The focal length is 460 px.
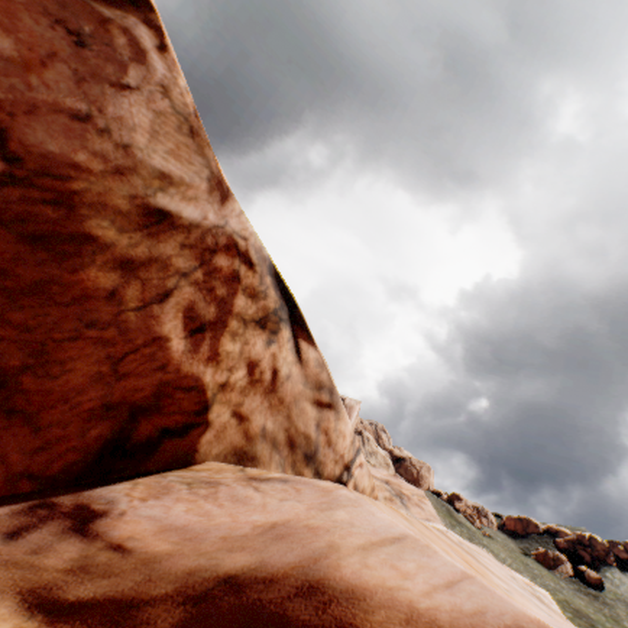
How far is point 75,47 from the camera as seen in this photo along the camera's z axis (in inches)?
263

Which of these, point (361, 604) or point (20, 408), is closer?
point (361, 604)

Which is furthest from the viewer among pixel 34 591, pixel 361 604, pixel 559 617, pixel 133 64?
pixel 559 617

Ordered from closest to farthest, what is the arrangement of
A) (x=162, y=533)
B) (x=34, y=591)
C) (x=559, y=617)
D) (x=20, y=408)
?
(x=34, y=591)
(x=162, y=533)
(x=20, y=408)
(x=559, y=617)

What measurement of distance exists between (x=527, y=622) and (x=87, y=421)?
5.34 m

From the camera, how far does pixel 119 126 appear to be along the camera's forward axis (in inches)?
262

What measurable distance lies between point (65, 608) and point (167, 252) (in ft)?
14.5

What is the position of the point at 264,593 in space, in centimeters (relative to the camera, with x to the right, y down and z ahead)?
(-34, 202, 337)

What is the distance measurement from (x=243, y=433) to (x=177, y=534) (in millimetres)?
2564

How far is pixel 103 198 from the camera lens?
246 inches

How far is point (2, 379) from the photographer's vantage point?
18.8 ft

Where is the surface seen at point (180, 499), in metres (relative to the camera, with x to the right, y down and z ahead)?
(-1.48, 2.12, 5.46)

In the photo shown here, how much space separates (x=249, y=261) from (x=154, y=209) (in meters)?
1.71

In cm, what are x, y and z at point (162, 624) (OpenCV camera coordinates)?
(-97, 204, 314)

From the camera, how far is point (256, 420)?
7425mm

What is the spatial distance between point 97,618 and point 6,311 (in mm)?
3717

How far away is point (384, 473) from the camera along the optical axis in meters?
28.3

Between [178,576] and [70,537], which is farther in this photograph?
[70,537]

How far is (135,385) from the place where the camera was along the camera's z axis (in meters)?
6.41

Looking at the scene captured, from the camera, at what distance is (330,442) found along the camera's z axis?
29.1 feet

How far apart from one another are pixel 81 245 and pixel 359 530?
182 inches

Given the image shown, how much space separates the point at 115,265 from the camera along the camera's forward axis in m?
6.27

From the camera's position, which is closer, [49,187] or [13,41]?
[49,187]
